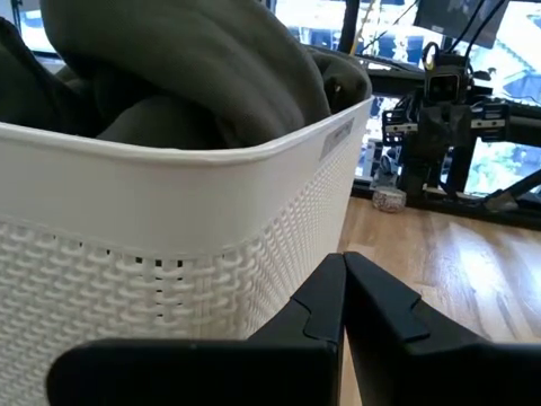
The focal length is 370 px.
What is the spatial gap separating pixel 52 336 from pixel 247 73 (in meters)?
0.123

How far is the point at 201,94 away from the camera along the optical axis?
153 mm

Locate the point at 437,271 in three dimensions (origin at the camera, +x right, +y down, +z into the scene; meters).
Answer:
(0.237, 0.097, 0.496)

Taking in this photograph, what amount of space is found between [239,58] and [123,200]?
0.100 metres

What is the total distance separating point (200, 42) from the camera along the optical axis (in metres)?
0.157

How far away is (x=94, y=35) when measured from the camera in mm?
161

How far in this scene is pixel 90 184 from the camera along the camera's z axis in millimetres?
91

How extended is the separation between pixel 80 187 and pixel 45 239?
2.2cm

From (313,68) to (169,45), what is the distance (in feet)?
0.268

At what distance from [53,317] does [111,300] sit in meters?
0.022

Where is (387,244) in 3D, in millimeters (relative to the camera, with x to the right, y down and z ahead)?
(184, 65, 562)

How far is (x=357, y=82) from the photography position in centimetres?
29.8

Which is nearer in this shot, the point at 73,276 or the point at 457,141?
the point at 73,276

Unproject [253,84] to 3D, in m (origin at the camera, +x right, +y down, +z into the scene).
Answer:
(-0.007, -0.053, 0.164)

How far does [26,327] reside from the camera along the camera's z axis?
0.117 meters

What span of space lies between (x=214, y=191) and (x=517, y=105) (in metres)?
0.575

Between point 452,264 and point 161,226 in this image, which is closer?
point 161,226

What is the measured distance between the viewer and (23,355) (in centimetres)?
12.2

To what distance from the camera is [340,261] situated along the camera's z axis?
0.313 feet

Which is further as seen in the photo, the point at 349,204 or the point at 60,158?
the point at 349,204

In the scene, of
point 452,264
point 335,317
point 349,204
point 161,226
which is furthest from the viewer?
point 349,204

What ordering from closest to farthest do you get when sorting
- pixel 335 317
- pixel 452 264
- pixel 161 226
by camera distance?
1. pixel 335 317
2. pixel 161 226
3. pixel 452 264

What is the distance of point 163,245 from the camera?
94mm
